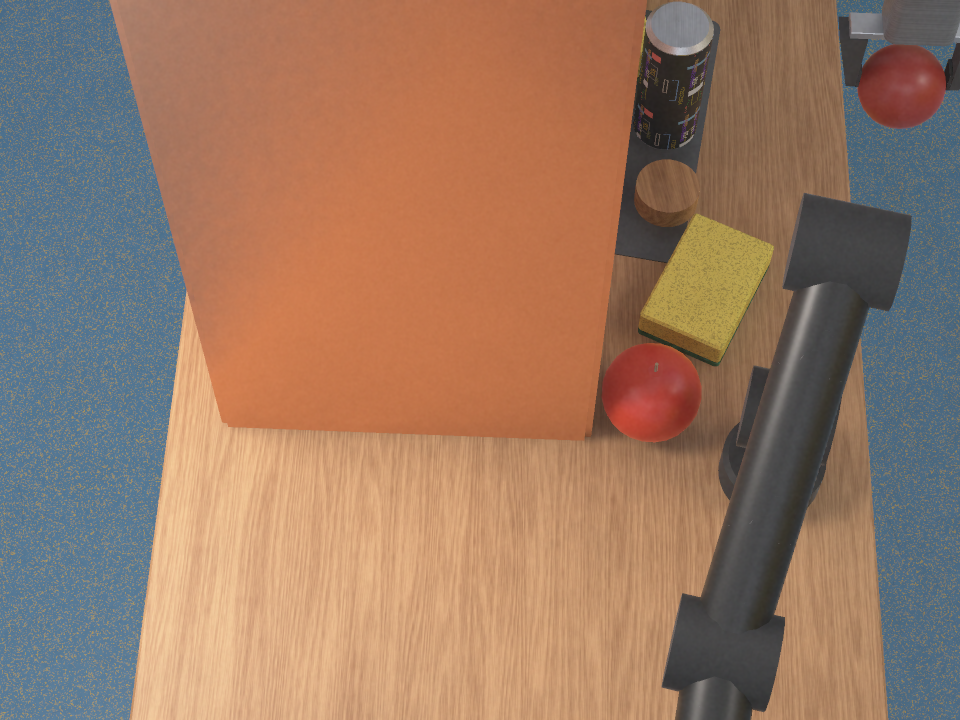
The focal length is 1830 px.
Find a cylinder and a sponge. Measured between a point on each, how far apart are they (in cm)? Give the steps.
Cylinder: at (666, 193), depth ≈ 147.5 cm
Sponge: at (705, 289), depth ≈ 142.4 cm
Gap in the image plane ≈ 8.3 cm
Depth gap = 147.5 - 142.4 = 5.1 cm
Distance = sqrt(gap in the image plane^2 + depth gap^2) = sqrt(8.3^2 + 5.1^2) = 9.7 cm
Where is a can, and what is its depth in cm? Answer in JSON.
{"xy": [672, 74], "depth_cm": 142.8}
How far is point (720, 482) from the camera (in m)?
1.371
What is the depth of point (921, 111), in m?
1.243
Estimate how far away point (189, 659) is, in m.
1.309
